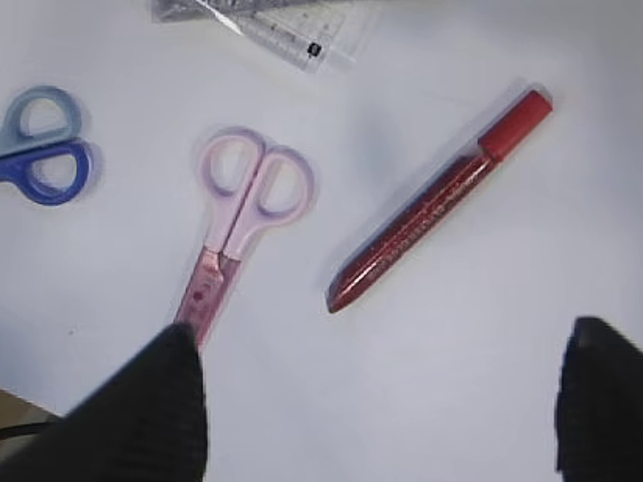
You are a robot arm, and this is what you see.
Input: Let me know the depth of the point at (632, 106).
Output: 30.9 cm
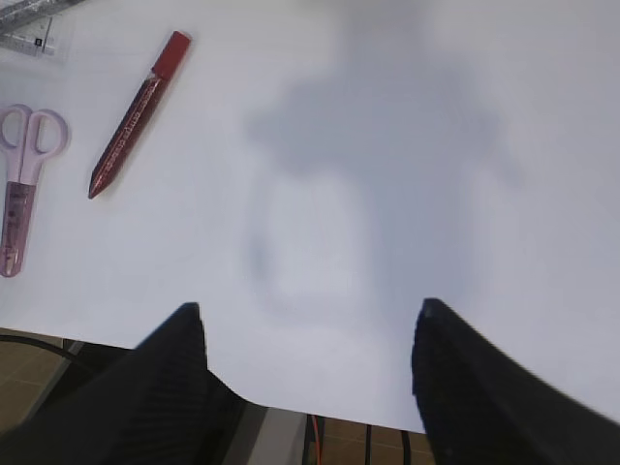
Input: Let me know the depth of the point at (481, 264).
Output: 32.5 cm
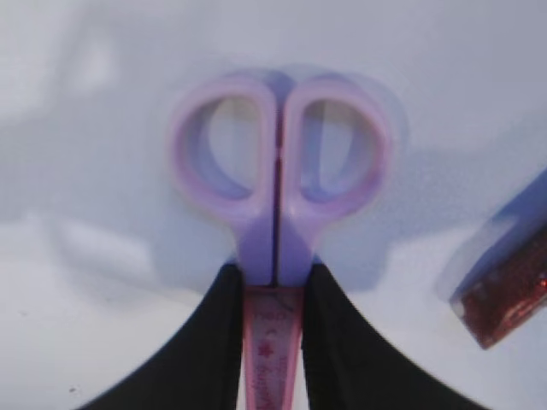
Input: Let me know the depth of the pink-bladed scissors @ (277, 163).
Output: 9.9 cm
